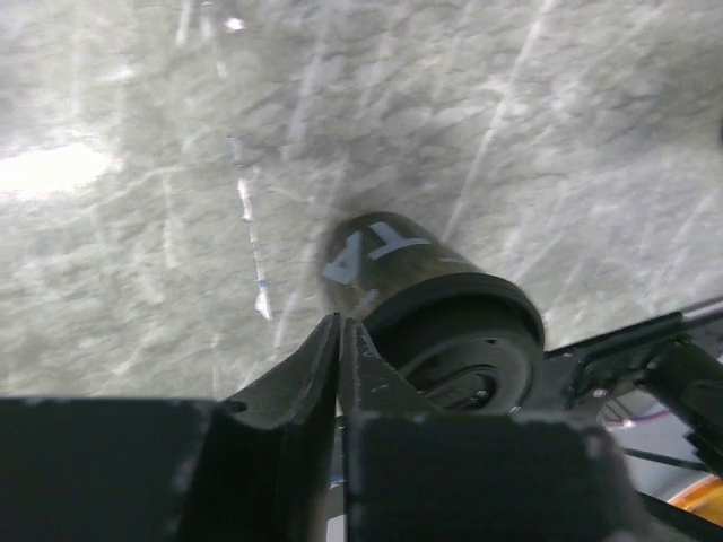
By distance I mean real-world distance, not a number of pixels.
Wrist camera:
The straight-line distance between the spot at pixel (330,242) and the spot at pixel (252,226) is 0.04 metres.
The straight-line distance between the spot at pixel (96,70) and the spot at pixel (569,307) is 0.34 metres.
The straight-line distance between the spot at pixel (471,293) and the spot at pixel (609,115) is 0.18 metres.
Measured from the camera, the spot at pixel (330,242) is 0.24 metres away.
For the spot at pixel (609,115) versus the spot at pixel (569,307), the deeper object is the spot at pixel (569,307).
